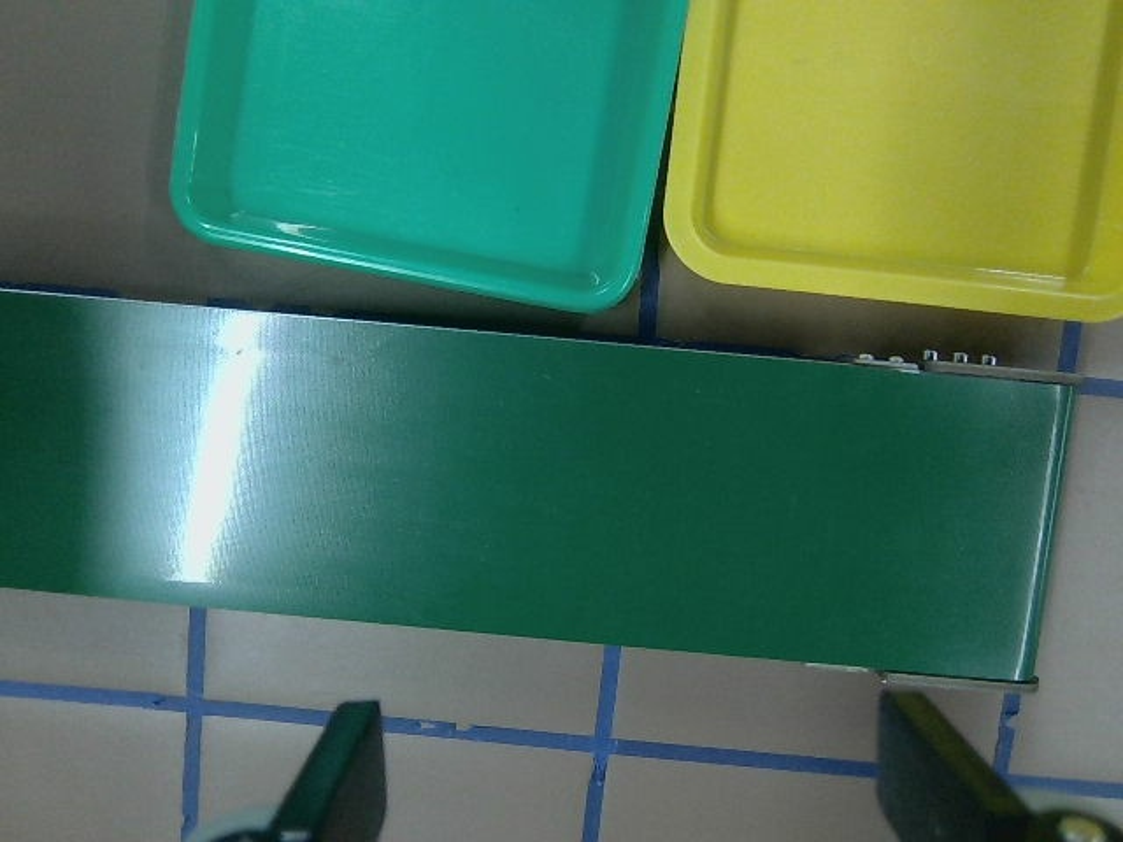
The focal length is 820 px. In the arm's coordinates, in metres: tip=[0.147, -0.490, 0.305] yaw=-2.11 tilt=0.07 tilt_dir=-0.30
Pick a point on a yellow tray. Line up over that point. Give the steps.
Yellow tray: pixel (890, 149)
Going straight down, the gripper lands at: (599, 516)
Offset right in the image ≈ 0.162 m
Offset up in the image ≈ 0.188 m
Image right, in the arm's axes = (cos(yaw), sin(yaw)) = (cos(-2.11), sin(-2.11)) = (-0.513, -0.858)
Image up, in the arm's axes = (-sin(yaw), cos(yaw)) = (0.858, -0.513)
Move = offset right · image right + offset up · image up = 0.162 · (-0.513, -0.858) + 0.188 · (0.858, -0.513) = (0.078, -0.235) m
Goal = tip + move = (0.147, -0.490) + (0.078, -0.235) = (0.225, -0.725) m
Distance to move = √(0.078² + (-0.235)²) = 0.248 m
Lined up before moving (within 0.02 m)? 0.248 ≥ 0.02, so no
